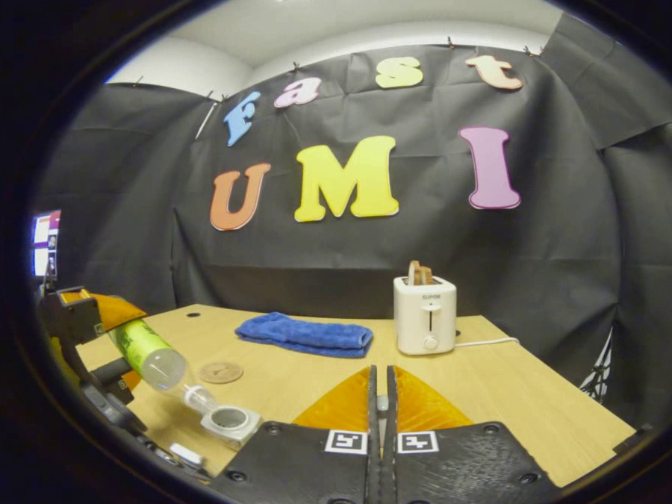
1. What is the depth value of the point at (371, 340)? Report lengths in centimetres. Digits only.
55.3
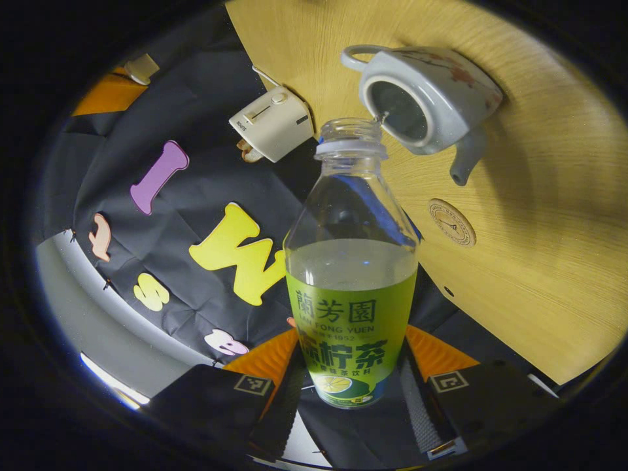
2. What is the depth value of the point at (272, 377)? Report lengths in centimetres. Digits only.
7.4
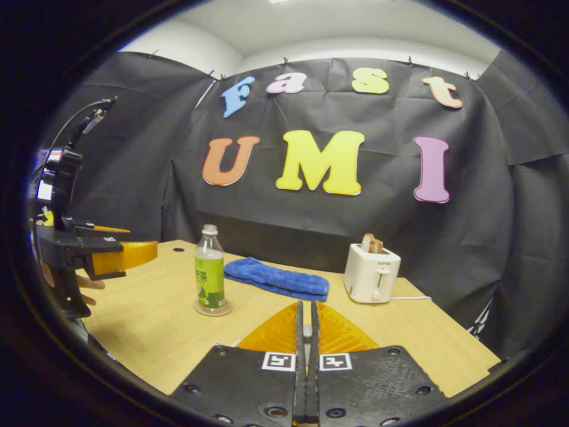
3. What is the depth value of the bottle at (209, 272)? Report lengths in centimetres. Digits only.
34.2
